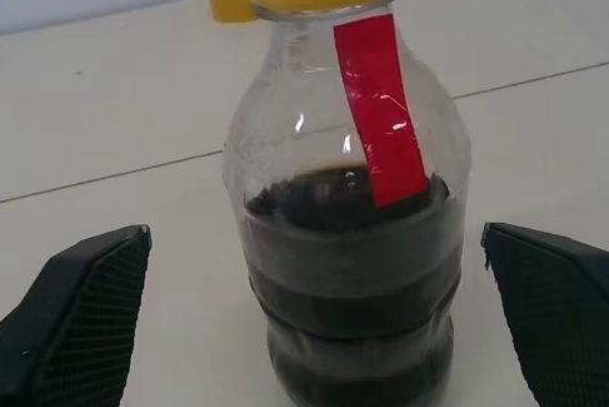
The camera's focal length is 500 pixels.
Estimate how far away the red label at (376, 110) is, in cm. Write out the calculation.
True size ≈ 1.3 cm
Opposite edges: (352, 116), (406, 105)
Size in pixels = √((406 - 352)² + (116 - 105)²) = 55 px
Distance from the camera = focal length · true size / size in pixels = 500 · 1.3 / 55 = 11.8 cm
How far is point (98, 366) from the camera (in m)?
0.072
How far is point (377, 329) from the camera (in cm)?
13.7
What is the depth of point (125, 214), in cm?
29.1
